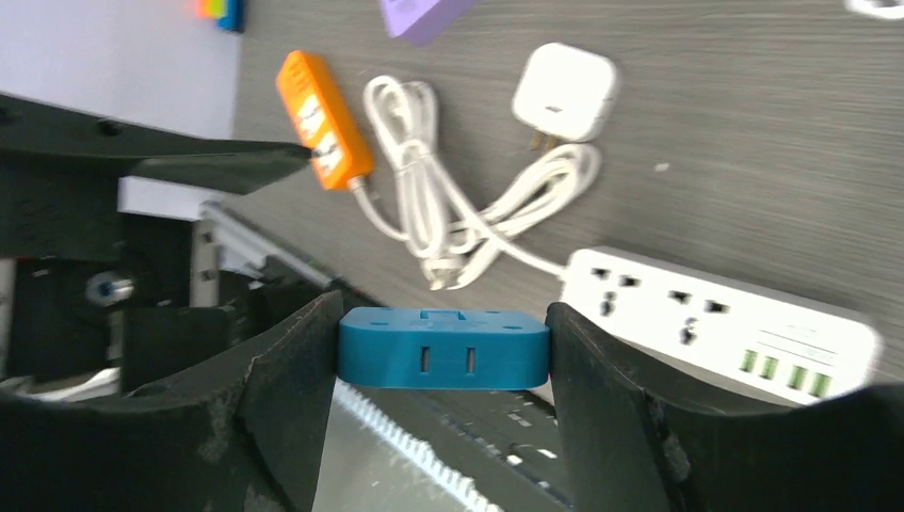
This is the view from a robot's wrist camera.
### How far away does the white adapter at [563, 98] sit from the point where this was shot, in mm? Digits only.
317

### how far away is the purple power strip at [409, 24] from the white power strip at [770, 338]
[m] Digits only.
0.343

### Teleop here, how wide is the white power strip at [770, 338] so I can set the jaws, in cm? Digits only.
5.1

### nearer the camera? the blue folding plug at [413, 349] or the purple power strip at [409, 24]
blue folding plug

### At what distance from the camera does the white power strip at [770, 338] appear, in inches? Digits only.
9.4

